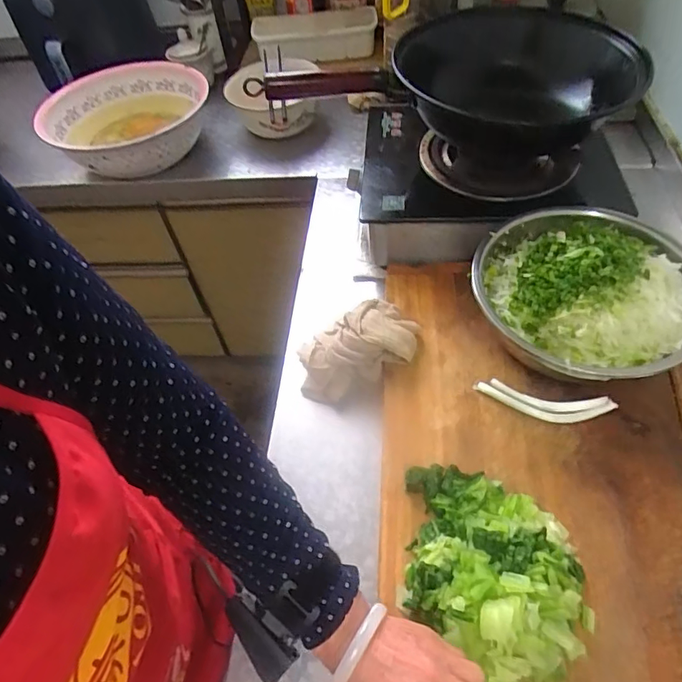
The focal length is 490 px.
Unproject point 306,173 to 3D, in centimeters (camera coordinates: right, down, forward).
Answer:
(-6.5, -32.2, 94.3)

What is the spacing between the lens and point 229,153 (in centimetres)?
102.6

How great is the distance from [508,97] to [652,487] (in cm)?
56.1

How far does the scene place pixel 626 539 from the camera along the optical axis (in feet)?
1.581

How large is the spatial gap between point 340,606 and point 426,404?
26.4cm

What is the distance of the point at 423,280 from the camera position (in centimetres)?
70.8

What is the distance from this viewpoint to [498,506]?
0.486 m

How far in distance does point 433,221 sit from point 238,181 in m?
0.491

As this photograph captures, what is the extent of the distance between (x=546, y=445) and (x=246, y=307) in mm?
1053

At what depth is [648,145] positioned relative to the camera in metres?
0.888

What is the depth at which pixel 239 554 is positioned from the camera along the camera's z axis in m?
0.377

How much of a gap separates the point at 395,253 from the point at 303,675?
53.8cm

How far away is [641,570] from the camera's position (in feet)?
1.521

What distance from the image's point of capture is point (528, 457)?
538 millimetres

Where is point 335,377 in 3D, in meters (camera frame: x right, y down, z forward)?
(-0.007, 0.046, 0.616)

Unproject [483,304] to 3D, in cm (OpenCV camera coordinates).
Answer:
(17.0, -4.4, 58.3)

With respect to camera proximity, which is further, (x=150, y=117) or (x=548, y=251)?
(x=150, y=117)

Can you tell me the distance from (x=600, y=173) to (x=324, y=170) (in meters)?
0.474

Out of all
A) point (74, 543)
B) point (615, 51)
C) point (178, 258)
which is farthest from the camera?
point (178, 258)

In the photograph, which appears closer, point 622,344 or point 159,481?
point 159,481

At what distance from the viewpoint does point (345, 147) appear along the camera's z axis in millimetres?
979

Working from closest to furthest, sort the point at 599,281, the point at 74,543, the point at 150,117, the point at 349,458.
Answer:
the point at 74,543, the point at 599,281, the point at 349,458, the point at 150,117
